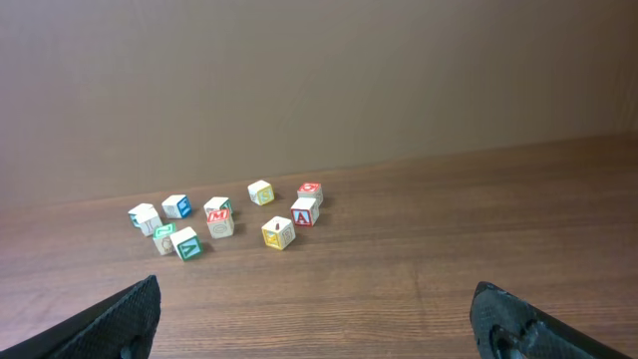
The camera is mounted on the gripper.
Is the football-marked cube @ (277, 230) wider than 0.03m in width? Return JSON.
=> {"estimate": true}
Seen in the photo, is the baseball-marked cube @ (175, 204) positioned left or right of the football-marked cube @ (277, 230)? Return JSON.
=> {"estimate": "left"}
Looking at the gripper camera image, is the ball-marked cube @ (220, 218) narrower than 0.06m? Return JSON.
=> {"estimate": true}
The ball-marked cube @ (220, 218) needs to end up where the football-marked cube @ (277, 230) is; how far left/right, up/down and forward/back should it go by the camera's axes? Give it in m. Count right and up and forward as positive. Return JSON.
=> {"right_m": 0.090, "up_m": -0.008, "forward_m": -0.056}
